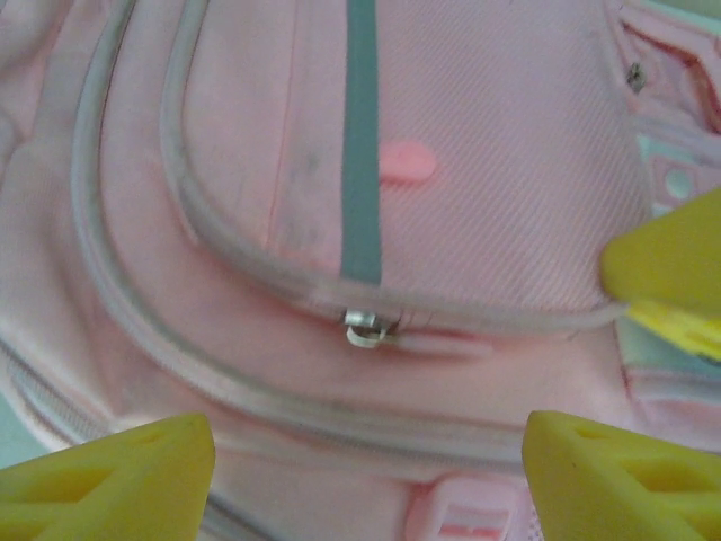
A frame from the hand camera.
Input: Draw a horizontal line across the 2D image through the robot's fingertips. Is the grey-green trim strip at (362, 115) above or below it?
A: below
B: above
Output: B
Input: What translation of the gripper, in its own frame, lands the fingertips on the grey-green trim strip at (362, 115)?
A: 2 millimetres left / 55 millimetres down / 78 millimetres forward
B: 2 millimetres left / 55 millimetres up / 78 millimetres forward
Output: B
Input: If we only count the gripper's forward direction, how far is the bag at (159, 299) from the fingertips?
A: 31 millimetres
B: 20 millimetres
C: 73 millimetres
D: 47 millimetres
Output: A
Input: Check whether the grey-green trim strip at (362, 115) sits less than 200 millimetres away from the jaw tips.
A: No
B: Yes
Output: B
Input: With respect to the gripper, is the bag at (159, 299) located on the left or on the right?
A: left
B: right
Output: A
